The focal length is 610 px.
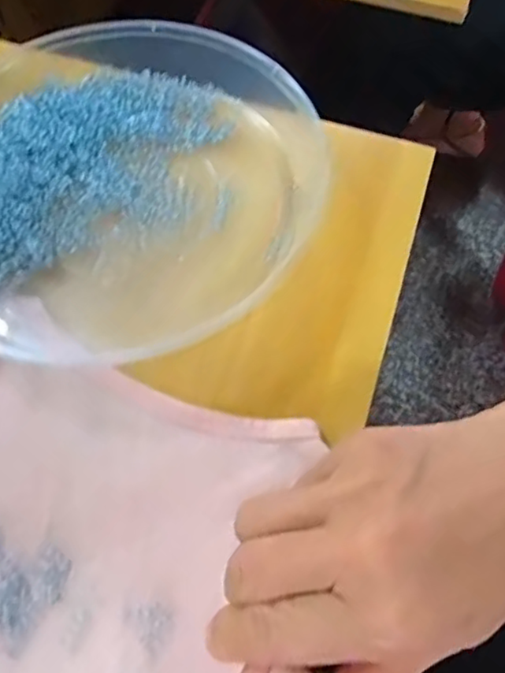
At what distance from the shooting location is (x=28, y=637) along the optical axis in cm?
29.0

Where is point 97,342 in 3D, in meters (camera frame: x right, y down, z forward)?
(-0.081, 0.001, 0.337)

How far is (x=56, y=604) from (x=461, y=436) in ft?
0.64

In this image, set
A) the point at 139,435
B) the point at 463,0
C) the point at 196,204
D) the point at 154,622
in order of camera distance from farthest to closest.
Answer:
the point at 463,0 > the point at 196,204 > the point at 139,435 > the point at 154,622

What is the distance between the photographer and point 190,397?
0.33 meters

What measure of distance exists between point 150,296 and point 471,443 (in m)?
0.20

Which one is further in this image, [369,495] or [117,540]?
[117,540]

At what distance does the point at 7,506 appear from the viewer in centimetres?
31.2

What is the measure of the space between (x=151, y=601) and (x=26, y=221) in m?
0.21

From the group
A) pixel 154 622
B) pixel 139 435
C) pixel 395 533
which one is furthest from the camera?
pixel 139 435

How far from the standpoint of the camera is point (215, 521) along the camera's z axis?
301 mm

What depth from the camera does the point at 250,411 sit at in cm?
32.3

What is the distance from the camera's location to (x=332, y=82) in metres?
0.85

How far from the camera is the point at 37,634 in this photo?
11.41 inches

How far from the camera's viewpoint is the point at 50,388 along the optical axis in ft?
1.08

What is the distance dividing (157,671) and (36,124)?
0.30 metres

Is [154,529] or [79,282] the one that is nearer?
[154,529]

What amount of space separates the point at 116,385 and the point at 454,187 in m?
0.82

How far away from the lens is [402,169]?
0.37m

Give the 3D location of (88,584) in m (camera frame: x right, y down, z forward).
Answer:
(-0.071, 0.107, 0.296)

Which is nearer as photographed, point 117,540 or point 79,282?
point 117,540

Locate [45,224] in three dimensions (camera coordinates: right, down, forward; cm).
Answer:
(-11.6, -6.6, 35.5)

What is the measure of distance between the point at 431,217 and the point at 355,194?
26.02 inches
